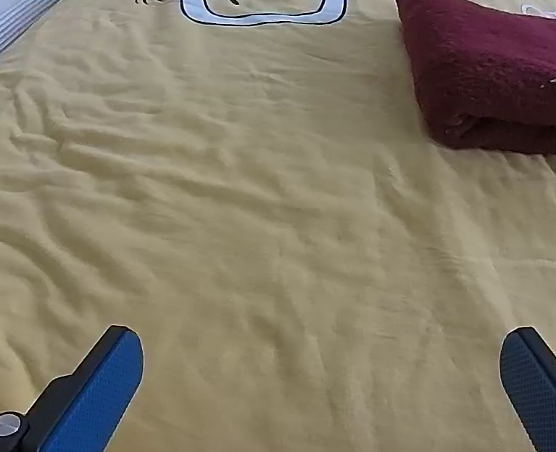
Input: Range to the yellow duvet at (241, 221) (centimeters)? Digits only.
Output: 32.5
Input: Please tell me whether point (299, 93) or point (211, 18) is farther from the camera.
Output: point (211, 18)
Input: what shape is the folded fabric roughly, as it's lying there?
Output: Roughly a rounded rectangular block
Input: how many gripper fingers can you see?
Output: There are two gripper fingers in view.
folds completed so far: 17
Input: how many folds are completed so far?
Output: 17 folds have been completed so far.
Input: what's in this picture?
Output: A wrinkled yellow cloth, likely a bedspread, with a folded maroon fabric item at the top right and two blue-and-black gripper fingers at the bottom corners.
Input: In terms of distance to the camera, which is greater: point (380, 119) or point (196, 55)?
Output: point (196, 55)
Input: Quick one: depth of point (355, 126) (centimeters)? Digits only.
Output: 38.4
